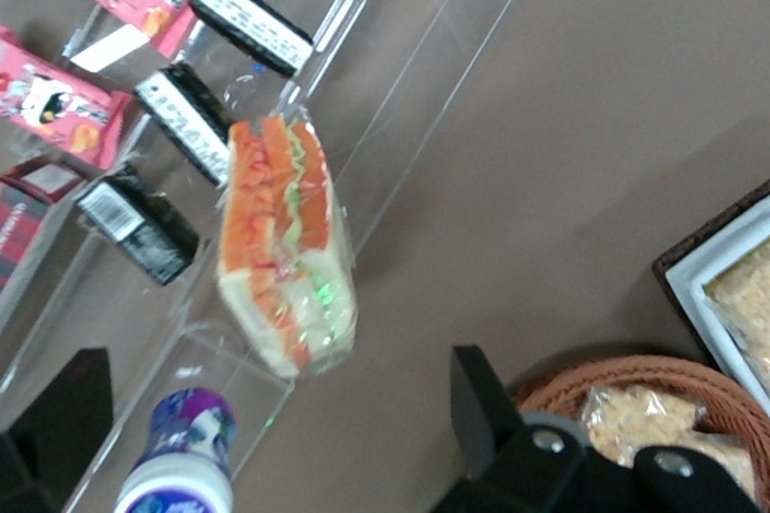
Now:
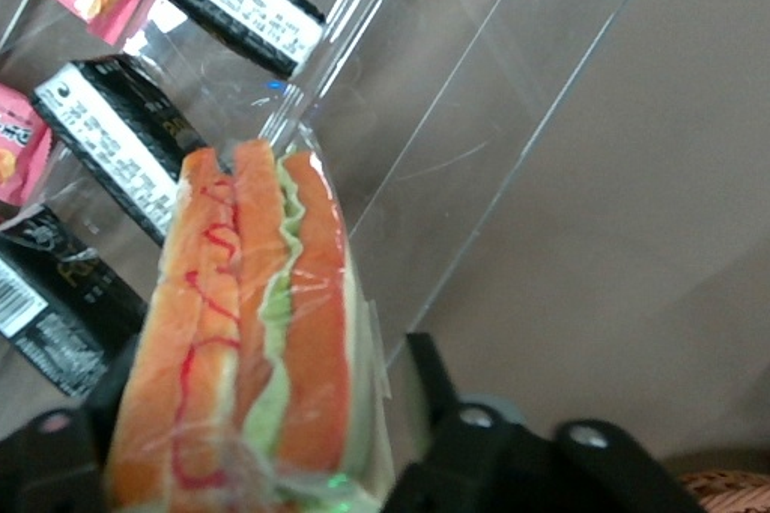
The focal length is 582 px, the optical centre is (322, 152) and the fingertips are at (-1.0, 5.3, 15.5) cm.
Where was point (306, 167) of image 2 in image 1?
[304, 130]
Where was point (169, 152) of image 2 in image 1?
[218, 124]
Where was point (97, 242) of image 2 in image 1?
[158, 188]
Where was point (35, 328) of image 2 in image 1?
[135, 235]
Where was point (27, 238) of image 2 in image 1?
[126, 180]
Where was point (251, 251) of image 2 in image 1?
[277, 173]
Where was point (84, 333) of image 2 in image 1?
[166, 238]
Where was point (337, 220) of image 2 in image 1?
[323, 158]
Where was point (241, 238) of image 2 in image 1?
[270, 167]
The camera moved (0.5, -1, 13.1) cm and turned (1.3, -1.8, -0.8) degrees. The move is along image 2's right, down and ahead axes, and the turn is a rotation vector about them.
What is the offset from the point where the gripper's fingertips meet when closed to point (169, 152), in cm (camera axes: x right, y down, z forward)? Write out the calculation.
In image 1: (218, 124)
Lens distortion: small
With the camera's turn undone = (218, 124) rotated by (-1.3, 1.8, 0.8) degrees = (237, 136)
Parallax in x = 237 - 169 = 68 px
Pixels from centre = 237 - 322 = -85 px
Depth = (focal length × move right - pixels from centre × move ahead) / parallax = (582 × 0.5 - (-85) × 13.1) / 68 = (291 - (-1113.5)) / 68 = 1404.5 / 68 = 20.7 cm
Right of the camera = (x - centre x) × depth / focal length = (169 - 322) × 20.7 / 582 = -5.4 cm
Down from the camera = (y - centre y) × depth / focal length = (152 - 152) × 20.7 / 582 = 0.0 cm
From the fingertips = (right, down, depth) - fingertips = (-5.4, 0.0, 20.7) - (-1.0, 5.3, 15.5) = (-4.4, -5.3, 5.2) cm
Between the fingers? no
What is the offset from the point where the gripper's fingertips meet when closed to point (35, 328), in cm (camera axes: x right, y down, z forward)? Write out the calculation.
In image 1: (135, 235)
Lens distortion: small
With the camera's turn undone = (135, 235) rotated by (-1.3, 1.8, 0.8) degrees = (153, 245)
Parallax in x = 153 - 35 = 118 px
Pixels from centre = 153 - 322 = -169 px
Depth = (focal length × move right - pixels from centre × move ahead) / parallax = (582 × 0.5 - (-169) × 13.1) / 118 = (291 - (-2213.9)) / 118 = 2504.9 / 118 = 21.2 cm
Right of the camera ≈ -10.6 cm
Down from the camera ≈ 6.5 cm
From the fingertips = (right, down, depth) - fingertips = (-10.6, 6.5, 21.2) - (-1.0, 5.3, 15.5) = (-9.6, 1.2, 5.7) cm
Between the fingers? no
